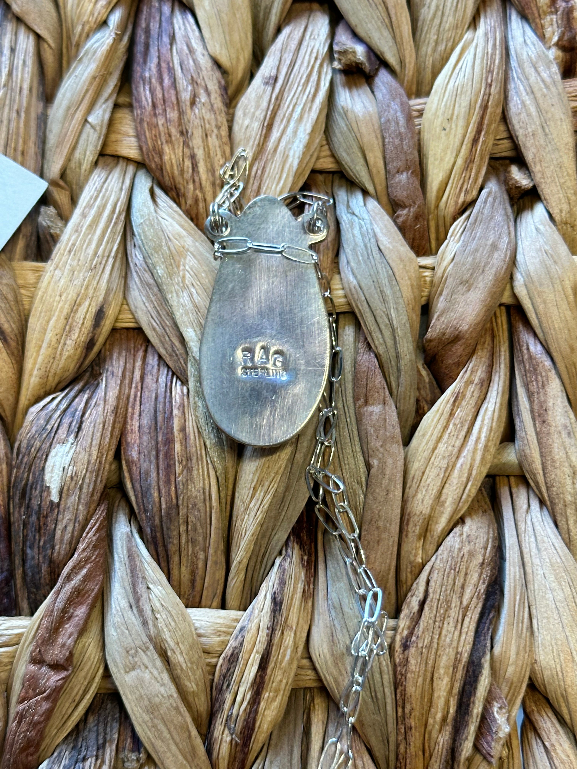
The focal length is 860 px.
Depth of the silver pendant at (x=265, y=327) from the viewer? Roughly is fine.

13 cm.

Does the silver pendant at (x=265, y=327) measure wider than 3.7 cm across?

no

